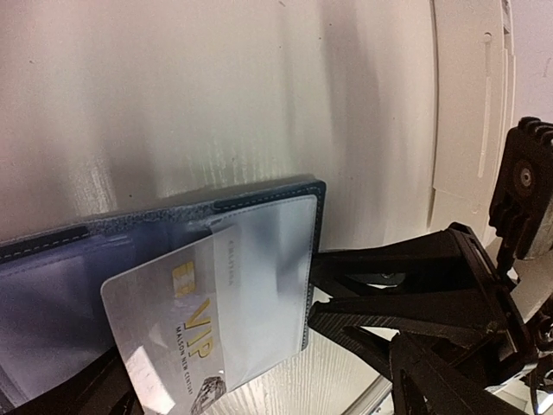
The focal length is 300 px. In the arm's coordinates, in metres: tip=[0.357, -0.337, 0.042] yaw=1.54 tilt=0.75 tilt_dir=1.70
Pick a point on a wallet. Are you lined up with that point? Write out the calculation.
Wallet: pixel (56, 336)
Spot straight below the gripper: (223, 318)
Offset right in the image ≈ -0.062 m
Offset up in the image ≈ 0.015 m (measured in the arm's xy plane; from this camera angle, the point appears below the landing spot)
Image right, in the arm's axes = (cos(yaw), sin(yaw)) = (cos(1.54), sin(1.54)) = (0.031, 1.000)
Image up, in the arm's axes = (-sin(yaw), cos(yaw)) = (-1.000, 0.031)
Move = offset right × image right + offset up × image up = -0.062 × (0.031, 1.000) + 0.015 × (-1.000, 0.031) = (-0.017, -0.062) m
Goal = tip + move = (0.357, -0.337) + (-0.017, -0.062) = (0.340, -0.399) m
Distance to move = √((-0.017)² + (-0.062)²) = 0.064 m
Lined up (within 0.02 m)? 0.064 ≥ 0.02, so no
